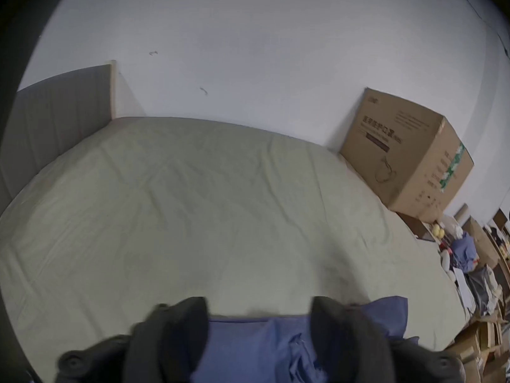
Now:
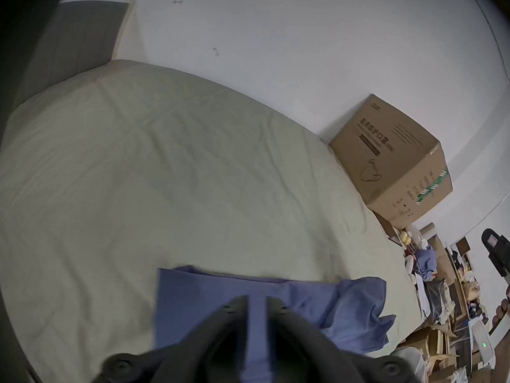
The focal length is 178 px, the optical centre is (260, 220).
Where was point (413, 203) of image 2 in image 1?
[437, 192]
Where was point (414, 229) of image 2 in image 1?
[447, 217]
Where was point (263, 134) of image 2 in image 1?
[261, 163]
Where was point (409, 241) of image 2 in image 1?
[443, 233]
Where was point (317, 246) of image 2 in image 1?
[324, 272]
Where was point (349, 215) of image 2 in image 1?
[365, 227]
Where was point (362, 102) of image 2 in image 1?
[360, 98]
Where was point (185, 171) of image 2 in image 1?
[180, 223]
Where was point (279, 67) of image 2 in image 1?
[268, 90]
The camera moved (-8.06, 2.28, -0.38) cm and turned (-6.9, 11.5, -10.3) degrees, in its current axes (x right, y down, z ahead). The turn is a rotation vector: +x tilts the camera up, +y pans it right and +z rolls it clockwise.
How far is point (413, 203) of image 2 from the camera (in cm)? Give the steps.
In image 1: (437, 192)
Lens distortion: too large to triangulate
Estimated depth ~ 76.0 cm
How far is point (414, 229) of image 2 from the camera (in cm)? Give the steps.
In image 1: (447, 217)
Lens distortion: too large to triangulate
Estimated depth ~ 110.5 cm
